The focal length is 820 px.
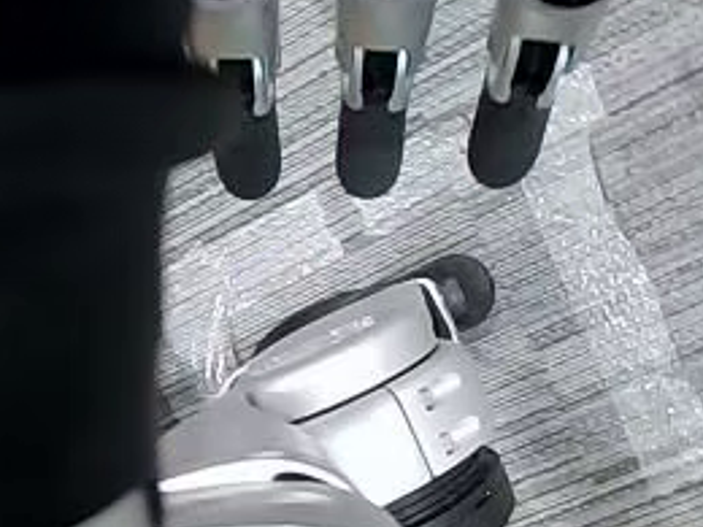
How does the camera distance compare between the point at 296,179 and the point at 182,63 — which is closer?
the point at 182,63

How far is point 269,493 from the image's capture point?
0.254 metres

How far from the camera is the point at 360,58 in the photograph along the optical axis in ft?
0.554

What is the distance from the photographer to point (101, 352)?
0.059 m

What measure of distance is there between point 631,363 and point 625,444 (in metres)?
0.063

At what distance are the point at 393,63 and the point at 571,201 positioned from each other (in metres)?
0.485

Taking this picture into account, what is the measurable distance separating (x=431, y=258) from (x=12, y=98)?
0.602 metres

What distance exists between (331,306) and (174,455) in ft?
1.099

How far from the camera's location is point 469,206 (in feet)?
2.106

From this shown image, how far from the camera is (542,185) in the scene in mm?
632

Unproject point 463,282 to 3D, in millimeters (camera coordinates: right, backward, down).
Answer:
(84, -622, 15)

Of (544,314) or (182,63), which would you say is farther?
(544,314)

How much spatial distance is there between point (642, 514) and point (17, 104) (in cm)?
65.4

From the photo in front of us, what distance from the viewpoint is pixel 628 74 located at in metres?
0.623

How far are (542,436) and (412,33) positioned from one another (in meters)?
0.522

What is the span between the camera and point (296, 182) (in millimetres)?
664

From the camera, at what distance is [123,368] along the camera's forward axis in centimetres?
6.1

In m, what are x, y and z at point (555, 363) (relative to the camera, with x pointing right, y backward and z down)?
(0.156, -0.631, 0.078)

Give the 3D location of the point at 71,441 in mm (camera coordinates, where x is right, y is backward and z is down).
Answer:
(-21, -58, 13)

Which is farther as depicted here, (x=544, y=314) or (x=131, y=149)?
(x=544, y=314)

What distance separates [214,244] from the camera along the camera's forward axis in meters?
0.678
